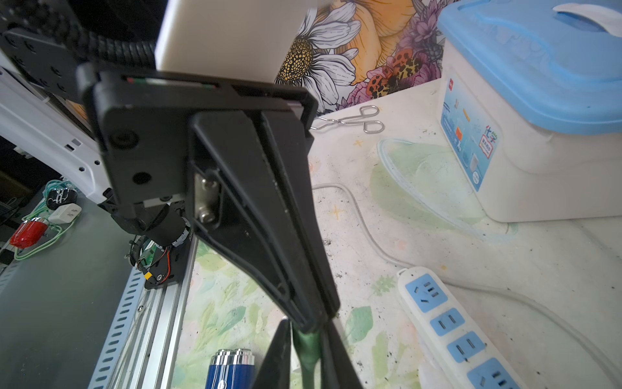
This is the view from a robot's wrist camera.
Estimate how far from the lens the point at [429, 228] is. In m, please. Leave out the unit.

0.336

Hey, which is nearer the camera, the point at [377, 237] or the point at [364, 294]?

point at [364, 294]

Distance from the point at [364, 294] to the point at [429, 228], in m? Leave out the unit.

0.141

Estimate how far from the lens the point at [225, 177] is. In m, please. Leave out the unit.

0.092

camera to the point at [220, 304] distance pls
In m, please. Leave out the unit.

0.344

